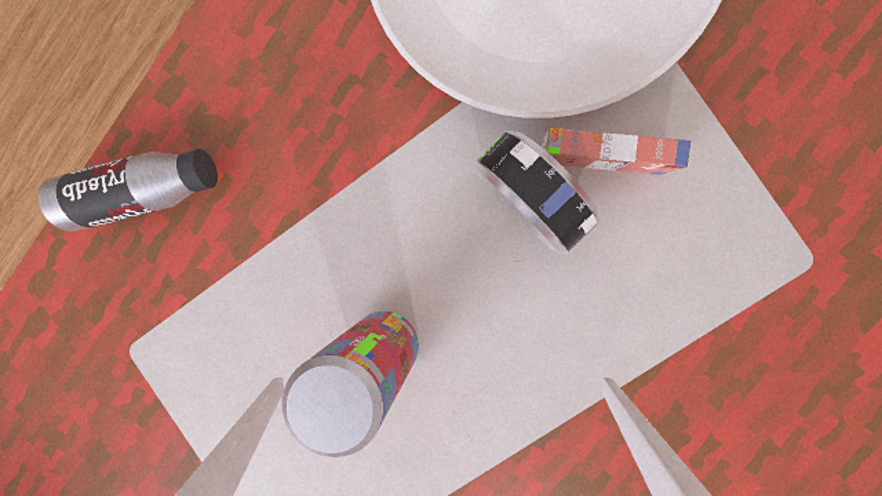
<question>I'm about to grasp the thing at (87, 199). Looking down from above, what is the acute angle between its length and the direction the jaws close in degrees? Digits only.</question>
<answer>13</answer>
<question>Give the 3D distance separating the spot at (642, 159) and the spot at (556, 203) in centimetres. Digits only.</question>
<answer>7</answer>
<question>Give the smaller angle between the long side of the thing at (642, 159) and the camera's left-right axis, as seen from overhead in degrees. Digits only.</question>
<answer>6</answer>
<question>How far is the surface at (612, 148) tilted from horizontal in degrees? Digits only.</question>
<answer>0</answer>
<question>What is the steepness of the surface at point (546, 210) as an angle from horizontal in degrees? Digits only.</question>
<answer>15</answer>
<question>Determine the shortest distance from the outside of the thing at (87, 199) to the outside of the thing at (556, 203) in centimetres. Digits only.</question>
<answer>20</answer>
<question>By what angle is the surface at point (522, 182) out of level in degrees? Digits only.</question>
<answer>14</answer>
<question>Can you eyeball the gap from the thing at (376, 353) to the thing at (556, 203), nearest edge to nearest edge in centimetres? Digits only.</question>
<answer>11</answer>
